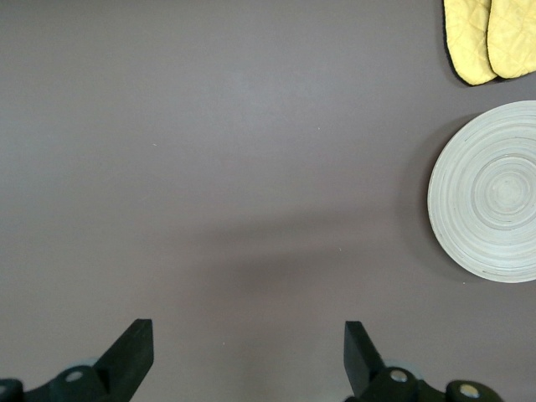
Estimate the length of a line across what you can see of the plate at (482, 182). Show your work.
Physical span ≈ 26.8 cm
Edges: (481, 115), (481, 276)
Apparent span = 276 - 115 = 161 px
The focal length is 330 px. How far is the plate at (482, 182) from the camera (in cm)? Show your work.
Distance from the camera = focal length × physical span / apparent span = 330 × 26.8 / 161 = 54.9 cm
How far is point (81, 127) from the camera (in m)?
0.55
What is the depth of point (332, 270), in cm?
57.9
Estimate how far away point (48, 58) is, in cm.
52.9
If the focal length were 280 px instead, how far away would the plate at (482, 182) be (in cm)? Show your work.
Distance from the camera = focal length × physical span / apparent span = 280 × 26.8 / 161 = 46.6 cm
